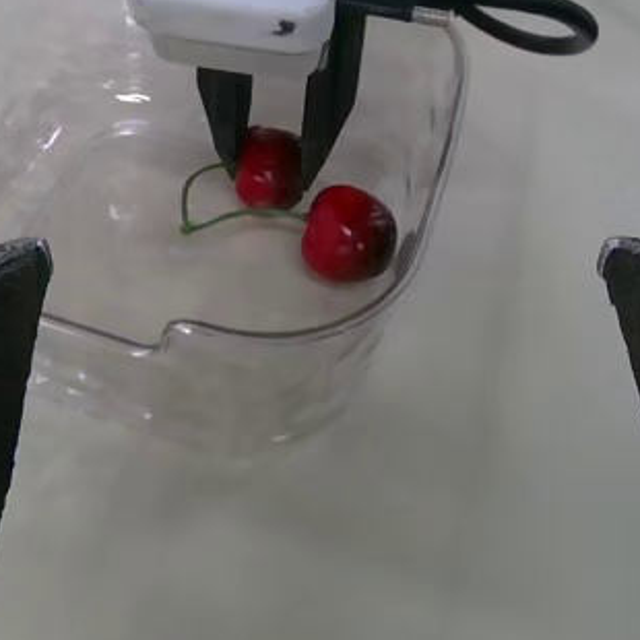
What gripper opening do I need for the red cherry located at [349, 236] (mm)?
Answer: 29 millimetres.
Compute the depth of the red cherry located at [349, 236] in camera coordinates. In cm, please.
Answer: 25.2 centimetres.
